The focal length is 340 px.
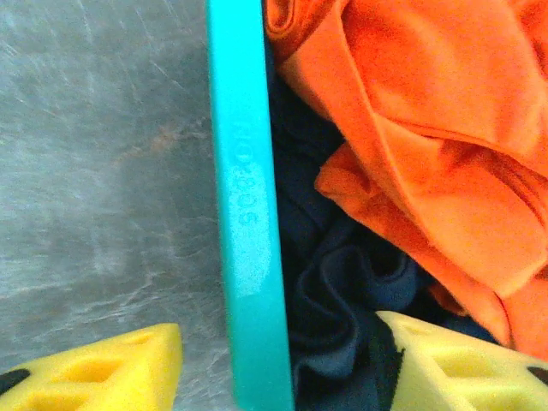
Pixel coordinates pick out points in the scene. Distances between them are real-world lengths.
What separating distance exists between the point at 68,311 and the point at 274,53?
14.5 centimetres

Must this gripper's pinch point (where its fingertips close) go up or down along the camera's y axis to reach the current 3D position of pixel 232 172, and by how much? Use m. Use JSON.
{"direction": "up", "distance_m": 0.043}

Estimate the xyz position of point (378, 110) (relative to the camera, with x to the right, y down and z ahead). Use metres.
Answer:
(0.033, -0.029, 0.102)

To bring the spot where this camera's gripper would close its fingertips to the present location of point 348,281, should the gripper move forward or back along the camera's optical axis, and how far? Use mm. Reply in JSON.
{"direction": "forward", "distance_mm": 24}

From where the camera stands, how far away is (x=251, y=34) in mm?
91

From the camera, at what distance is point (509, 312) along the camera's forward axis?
12.1cm

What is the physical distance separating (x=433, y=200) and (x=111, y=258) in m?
0.145

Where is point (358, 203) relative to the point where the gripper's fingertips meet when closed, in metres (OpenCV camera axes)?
(0.029, -0.036, 0.023)

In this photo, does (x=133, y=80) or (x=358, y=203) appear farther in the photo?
(x=133, y=80)

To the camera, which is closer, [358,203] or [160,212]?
[358,203]

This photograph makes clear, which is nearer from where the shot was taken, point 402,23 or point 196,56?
point 402,23

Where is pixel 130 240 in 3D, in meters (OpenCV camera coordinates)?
(-0.071, 0.017, 0.170)

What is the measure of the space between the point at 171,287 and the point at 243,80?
12.6cm

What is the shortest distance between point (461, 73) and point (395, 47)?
2.0 centimetres

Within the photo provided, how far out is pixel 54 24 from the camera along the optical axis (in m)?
0.162

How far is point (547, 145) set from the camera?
0.327ft

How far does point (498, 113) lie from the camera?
0.098 metres

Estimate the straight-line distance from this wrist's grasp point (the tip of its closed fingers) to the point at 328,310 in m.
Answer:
0.022

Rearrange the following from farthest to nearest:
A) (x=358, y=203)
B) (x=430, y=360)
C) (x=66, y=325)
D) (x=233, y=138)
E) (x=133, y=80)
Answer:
(x=133, y=80) > (x=66, y=325) > (x=358, y=203) > (x=233, y=138) > (x=430, y=360)

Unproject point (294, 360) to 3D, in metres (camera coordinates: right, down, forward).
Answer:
(0.007, 0.044, 0.096)

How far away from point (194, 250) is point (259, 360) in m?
0.111

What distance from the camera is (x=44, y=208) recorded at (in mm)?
153

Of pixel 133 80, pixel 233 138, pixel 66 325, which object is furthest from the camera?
pixel 133 80

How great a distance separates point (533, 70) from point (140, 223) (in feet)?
0.552

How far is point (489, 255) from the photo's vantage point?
0.103m

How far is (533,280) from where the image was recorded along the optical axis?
0.397ft

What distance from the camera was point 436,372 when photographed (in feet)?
0.203
